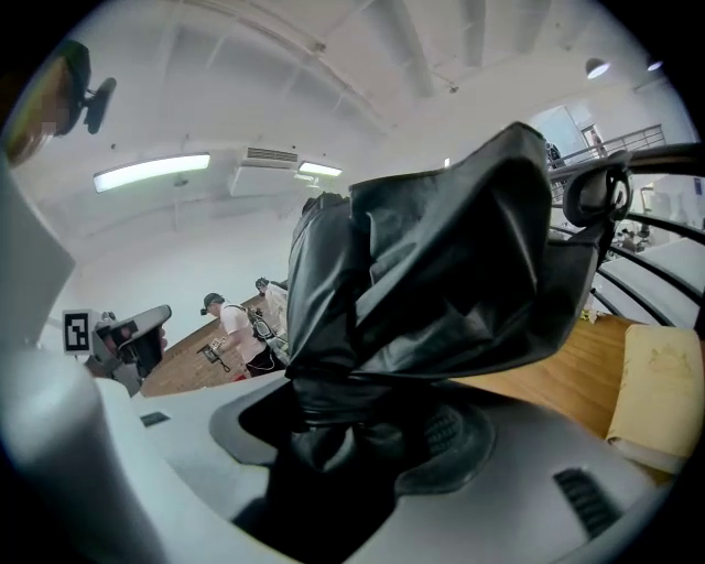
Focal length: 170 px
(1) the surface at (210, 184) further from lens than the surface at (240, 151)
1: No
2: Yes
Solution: 2
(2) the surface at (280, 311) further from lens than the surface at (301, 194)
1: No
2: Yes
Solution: 1
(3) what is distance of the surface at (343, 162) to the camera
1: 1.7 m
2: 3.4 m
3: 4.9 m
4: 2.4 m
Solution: 2
